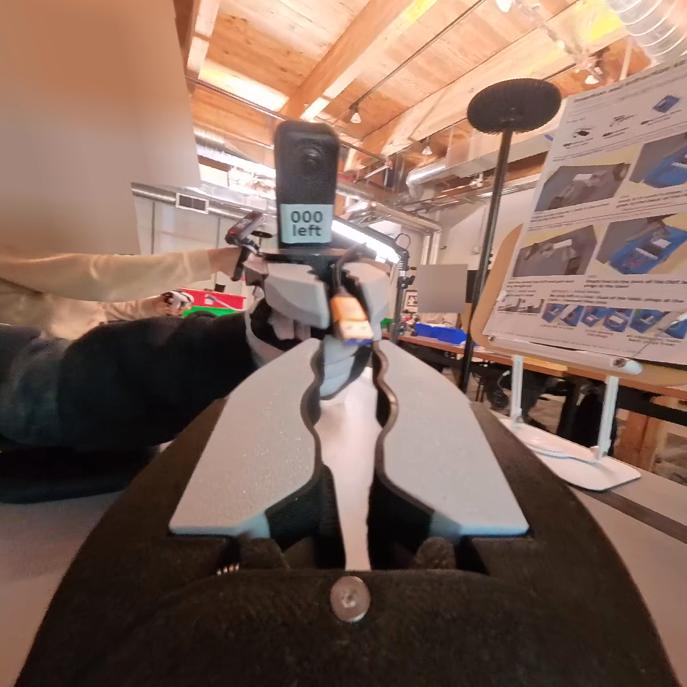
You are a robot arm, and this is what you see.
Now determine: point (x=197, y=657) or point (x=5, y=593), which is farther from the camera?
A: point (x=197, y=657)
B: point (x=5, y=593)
B
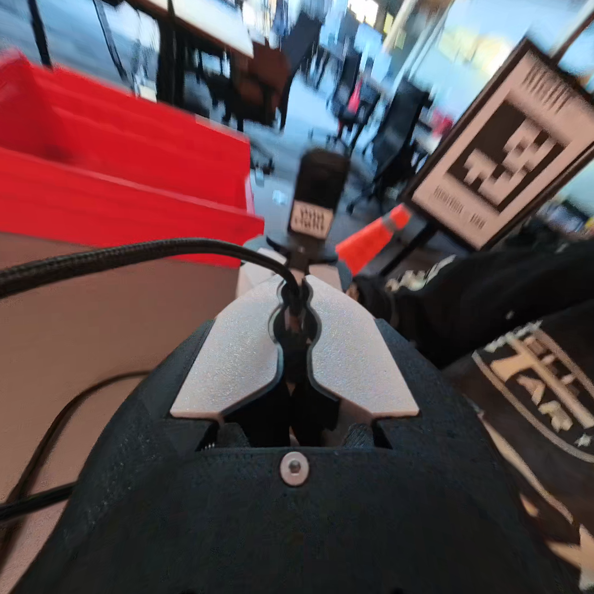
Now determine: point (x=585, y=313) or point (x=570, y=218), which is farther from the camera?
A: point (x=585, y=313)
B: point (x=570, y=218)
B
